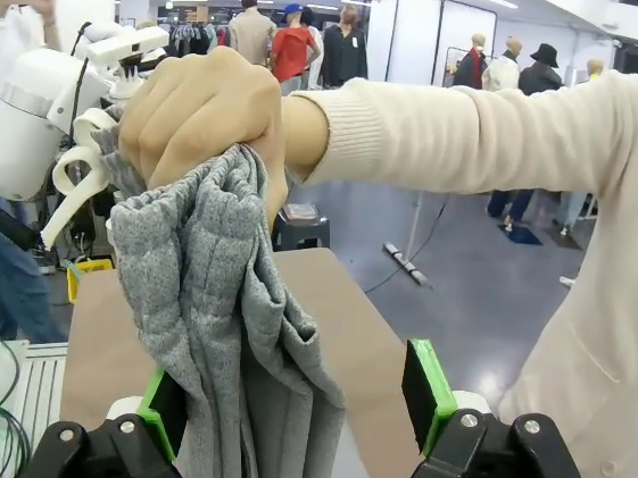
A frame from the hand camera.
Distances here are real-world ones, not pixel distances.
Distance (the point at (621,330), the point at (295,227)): 185 centimetres.
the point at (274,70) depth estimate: 379 centimetres.
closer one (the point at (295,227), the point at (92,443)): The point at (92,443).
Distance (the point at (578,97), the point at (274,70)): 379 centimetres.
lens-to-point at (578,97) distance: 38 centimetres.
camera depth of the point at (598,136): 37 centimetres.
